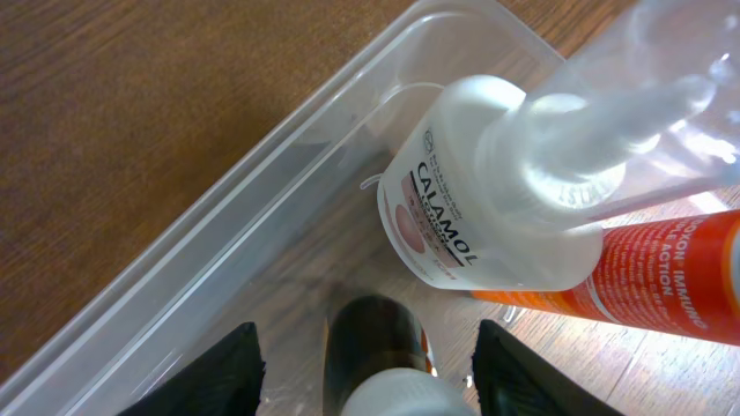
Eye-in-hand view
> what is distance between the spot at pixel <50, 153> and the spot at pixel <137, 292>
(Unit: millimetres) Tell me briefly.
Around 80 mm.
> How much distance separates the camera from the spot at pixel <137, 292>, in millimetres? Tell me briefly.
Roughly 172 mm from the viewpoint.
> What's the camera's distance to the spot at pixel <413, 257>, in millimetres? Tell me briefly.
Depth: 153 mm.
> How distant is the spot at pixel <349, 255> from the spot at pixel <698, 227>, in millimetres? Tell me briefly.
Approximately 134 mm.
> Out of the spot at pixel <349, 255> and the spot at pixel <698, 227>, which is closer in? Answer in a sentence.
I'd say the spot at pixel <698, 227>.
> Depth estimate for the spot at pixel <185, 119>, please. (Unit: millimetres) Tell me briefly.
189 mm from the camera.
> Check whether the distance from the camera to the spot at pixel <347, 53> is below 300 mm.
yes
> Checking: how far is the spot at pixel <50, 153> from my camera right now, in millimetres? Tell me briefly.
178 mm or so.
